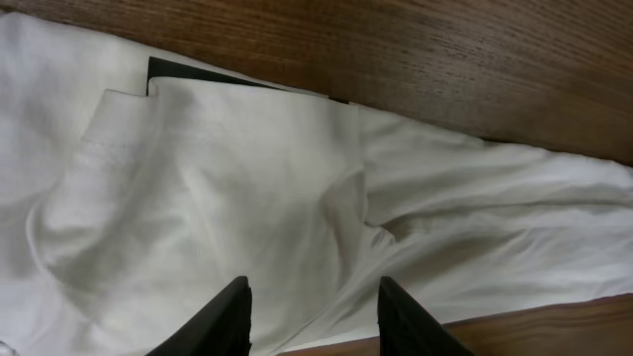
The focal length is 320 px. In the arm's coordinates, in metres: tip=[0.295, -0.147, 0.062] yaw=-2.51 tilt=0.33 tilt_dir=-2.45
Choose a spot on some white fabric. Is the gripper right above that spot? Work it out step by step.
White fabric: at (203, 183)
Where the gripper would land: (268, 187)
Gap right in the picture ≈ -0.028 m
Gap up in the picture ≈ 0.007 m
Picture right, in the arm's axes = (cos(yaw), sin(yaw)) = (cos(-2.51), sin(-2.51)) = (-0.807, -0.590)
Picture up, in the arm's axes = (-sin(yaw), cos(yaw)) = (0.590, -0.807)
Move = gap right · picture right + gap up · picture up = -0.028 · (-0.807, -0.590) + 0.007 · (0.590, -0.807) = (0.027, 0.011) m
Goal = tip + move = (0.295, -0.147) + (0.027, 0.011) = (0.322, -0.136) m
Length of the move = √(0.027² + 0.011²) = 0.029 m
Lined up (within 0.02 m)? 0.029 ≥ 0.02, so no
